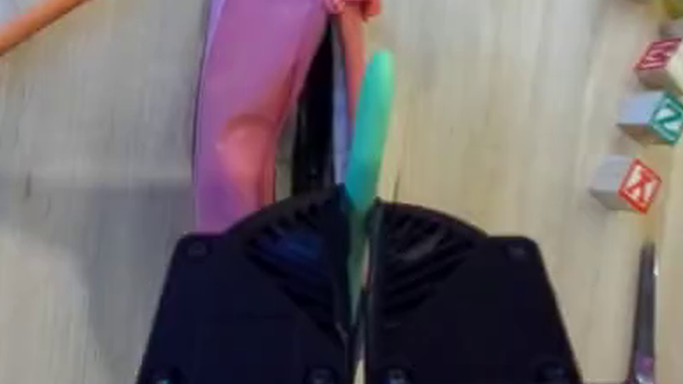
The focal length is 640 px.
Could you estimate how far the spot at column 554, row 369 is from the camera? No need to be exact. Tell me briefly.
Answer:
Roughly 13 centimetres from the viewpoint.
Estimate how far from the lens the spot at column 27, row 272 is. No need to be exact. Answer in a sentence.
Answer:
The spot at column 27, row 272 sits about 34 centimetres away.
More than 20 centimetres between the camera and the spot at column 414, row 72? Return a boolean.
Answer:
True
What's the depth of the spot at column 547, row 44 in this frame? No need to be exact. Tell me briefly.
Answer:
Maybe 44 centimetres.
